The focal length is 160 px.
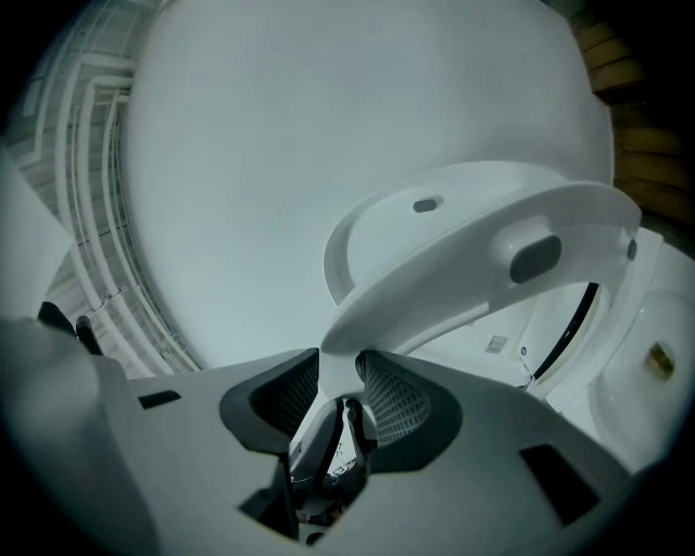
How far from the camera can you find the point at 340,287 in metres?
0.37

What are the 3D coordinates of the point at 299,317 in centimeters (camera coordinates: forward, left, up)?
(48.3, 13.8, -13.4)

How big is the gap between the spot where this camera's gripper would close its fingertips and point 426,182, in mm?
265

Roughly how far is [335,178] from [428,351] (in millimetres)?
424

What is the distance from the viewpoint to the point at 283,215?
1.184ft

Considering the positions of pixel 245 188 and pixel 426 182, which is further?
pixel 245 188

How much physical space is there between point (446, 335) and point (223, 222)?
2.177 feet

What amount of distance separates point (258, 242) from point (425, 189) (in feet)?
1.34

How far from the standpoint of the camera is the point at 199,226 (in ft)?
1.51

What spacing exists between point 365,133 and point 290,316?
0.51 m

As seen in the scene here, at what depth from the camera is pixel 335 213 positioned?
32.6cm

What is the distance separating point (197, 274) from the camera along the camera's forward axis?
58.7 cm

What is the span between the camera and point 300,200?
13.20 inches

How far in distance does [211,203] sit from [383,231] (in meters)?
0.52

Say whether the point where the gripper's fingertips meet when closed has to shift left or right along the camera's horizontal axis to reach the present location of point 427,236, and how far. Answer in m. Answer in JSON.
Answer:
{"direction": "right", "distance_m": 0.146}

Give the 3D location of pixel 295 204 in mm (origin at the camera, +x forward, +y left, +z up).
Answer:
(342, 108, 154)

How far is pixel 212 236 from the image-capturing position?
1.515 ft

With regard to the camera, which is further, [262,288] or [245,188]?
[262,288]

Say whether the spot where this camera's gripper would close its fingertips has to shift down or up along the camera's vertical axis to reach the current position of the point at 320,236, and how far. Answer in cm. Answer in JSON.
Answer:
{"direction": "up", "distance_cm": 13.6}

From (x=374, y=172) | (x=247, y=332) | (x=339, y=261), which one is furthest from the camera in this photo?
(x=247, y=332)

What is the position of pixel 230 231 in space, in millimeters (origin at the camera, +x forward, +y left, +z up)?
(429, 341, 126)

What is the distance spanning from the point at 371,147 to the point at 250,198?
312 millimetres

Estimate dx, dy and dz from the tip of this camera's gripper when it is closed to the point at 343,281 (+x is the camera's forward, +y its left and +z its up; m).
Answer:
(0.258, -0.006, 0.035)

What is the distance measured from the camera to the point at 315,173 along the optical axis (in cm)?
30.2

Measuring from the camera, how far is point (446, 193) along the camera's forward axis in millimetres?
214

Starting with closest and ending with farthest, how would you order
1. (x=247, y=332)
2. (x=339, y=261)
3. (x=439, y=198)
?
(x=439, y=198) < (x=339, y=261) < (x=247, y=332)
